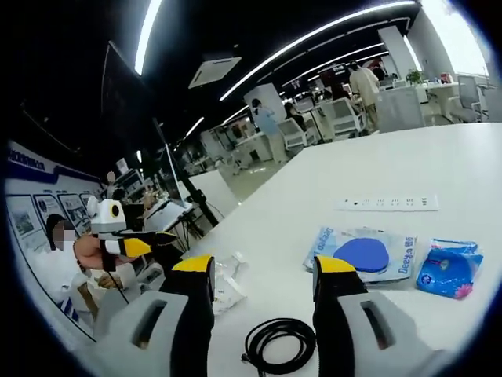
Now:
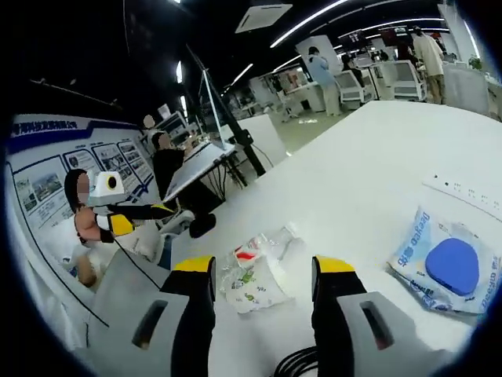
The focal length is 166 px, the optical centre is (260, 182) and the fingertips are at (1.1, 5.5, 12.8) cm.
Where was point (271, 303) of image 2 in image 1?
[232, 302]
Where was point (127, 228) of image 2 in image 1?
[141, 250]
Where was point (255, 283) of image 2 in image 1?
[217, 289]
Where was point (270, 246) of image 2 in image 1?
[224, 268]
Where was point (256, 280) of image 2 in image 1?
[217, 287]
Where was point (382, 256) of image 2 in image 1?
[301, 261]
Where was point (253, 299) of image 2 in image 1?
[217, 300]
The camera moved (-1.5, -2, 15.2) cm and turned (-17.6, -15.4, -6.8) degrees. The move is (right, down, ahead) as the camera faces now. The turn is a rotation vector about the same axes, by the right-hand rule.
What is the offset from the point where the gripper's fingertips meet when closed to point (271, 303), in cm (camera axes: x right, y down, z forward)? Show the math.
In image 1: (232, 302)
Lens distortion: significant, but it mostly cancels in the depth
With the camera's turn undone = (232, 302) rotated by (17.6, 15.4, 6.8) degrees = (269, 235)
Shift in y = 235 - 303 = -68 px
Pixels from centre = 235 - 182 = 53 px
Depth = (focal length · move down - pixels from centre · move ahead) / shift = (166 · (-2) - 53 · 15.2) / (-68) = (-332 - 805.6) / (-68) = -1137.6 / (-68) = 16.7 cm
Right of the camera ≈ 1.4 cm
Down from the camera ≈ 15.2 cm
Offset = (right, down, depth) - fingertips = (1.4, 15.2, 16.7) - (1.1, 5.5, 12.8) = (0.3, 9.7, 3.9) cm
Would the fingertips close on that exact spot? no
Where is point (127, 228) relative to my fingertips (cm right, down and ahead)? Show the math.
In image 1: (141, 250)
Lens distortion: too large to triangulate
Depth by eye ≈ 16.2 cm
Right of the camera ≈ -17.8 cm
Down from the camera ≈ 6.2 cm
Offset = (right, down, depth) - fingertips = (-17.8, 6.2, 16.2) - (1.1, 5.5, 12.8) = (-18.9, 0.7, 3.4) cm
Would the fingertips close on that exact spot? no
